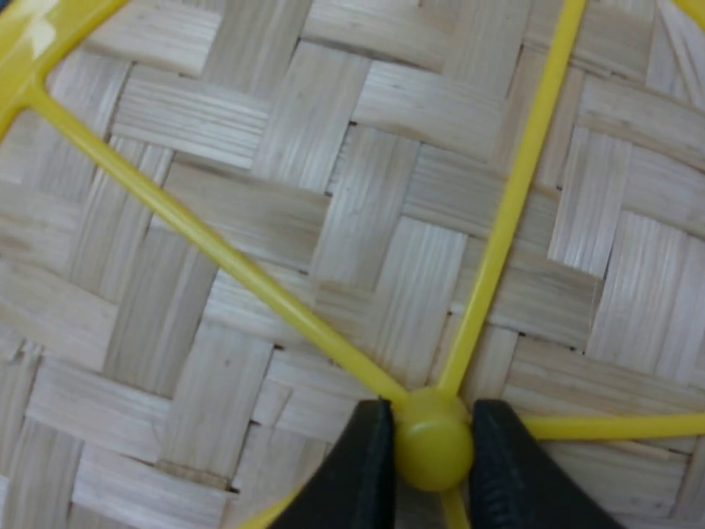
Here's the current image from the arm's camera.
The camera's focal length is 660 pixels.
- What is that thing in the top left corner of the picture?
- It's a shiny yellow piece, wider than the thin yellow rod it joins.
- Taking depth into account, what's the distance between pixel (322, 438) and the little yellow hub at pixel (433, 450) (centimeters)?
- About 2.2 cm, straight-line.
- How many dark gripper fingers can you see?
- There are two dark gripper fingers.
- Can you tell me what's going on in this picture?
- Two dark gripper fingers are on either side of a rounded yellow hub with thin yellow rods spreading out from it, over a pale woven surface.
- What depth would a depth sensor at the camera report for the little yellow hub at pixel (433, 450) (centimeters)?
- It's about 10.0 cm away.
